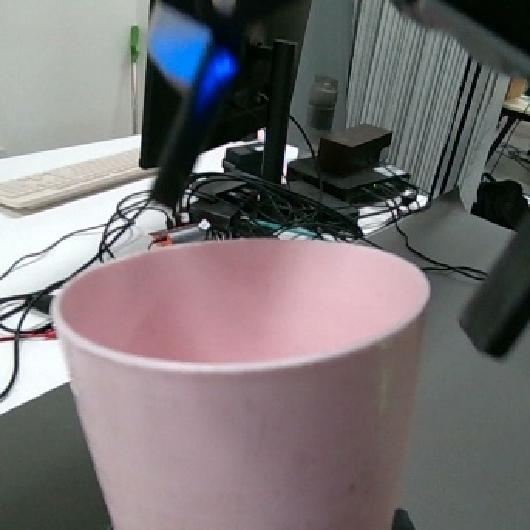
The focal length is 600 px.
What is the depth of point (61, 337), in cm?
9.7
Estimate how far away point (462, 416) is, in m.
0.76
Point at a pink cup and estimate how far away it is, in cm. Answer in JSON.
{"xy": [244, 370], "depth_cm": 8.3}
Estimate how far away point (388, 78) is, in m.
1.45
